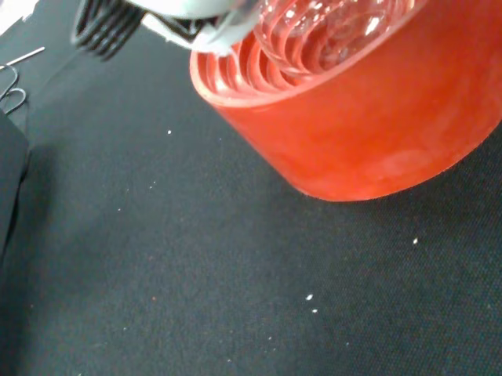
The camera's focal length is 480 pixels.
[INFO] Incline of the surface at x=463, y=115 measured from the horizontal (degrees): 88 degrees
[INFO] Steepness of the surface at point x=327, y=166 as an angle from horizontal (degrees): 89 degrees
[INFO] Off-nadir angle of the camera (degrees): 51 degrees
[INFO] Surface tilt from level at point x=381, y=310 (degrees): 0 degrees
